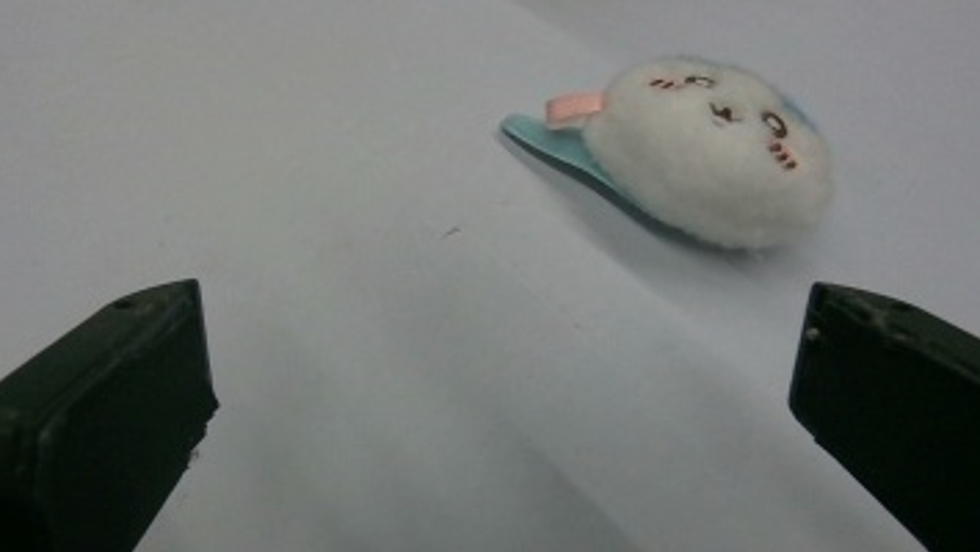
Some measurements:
Q: What does the toy measure across (centimetres)?
A: 6.0
Q: Work out how far the toy is from the camera's viewpoint. In centimetres, please.
A: 14.3
